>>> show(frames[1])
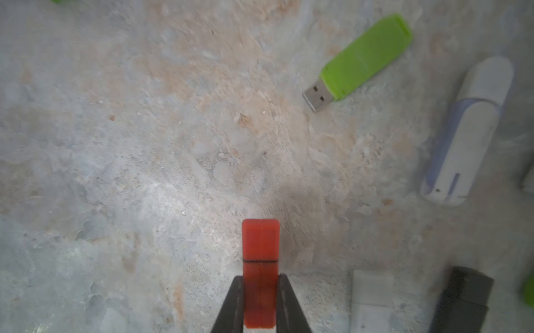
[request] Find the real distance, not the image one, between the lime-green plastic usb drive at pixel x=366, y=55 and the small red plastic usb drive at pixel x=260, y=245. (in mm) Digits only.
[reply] 102
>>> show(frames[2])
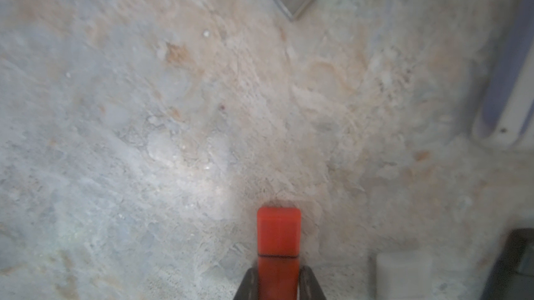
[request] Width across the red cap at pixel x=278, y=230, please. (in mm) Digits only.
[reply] 17
